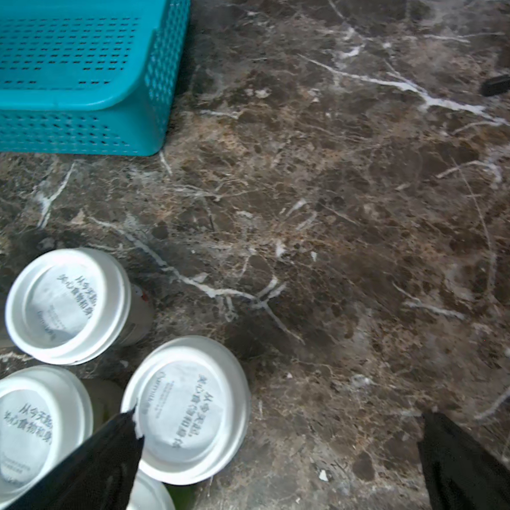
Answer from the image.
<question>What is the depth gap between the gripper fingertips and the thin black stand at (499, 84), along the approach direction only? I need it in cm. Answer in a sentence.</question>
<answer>The along-axis distance from the fingertips to the thin black stand at (499, 84) works out to 25.7 cm.</answer>
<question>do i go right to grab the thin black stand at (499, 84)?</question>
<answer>yes</answer>
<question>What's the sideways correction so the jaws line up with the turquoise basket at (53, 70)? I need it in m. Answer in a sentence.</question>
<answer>For the fingers to line up with the turquoise basket at (53, 70), the hand should shift 0.258 m left.</answer>
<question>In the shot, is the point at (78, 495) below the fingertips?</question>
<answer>Yes.</answer>
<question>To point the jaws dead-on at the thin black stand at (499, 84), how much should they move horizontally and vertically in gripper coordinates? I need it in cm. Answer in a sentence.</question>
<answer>It's 21.2 cm right and 10.2 cm up in the gripper's frame.</answer>
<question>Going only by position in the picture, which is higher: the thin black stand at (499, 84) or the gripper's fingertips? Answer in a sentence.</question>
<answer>The thin black stand at (499, 84) is higher in the picture.</answer>
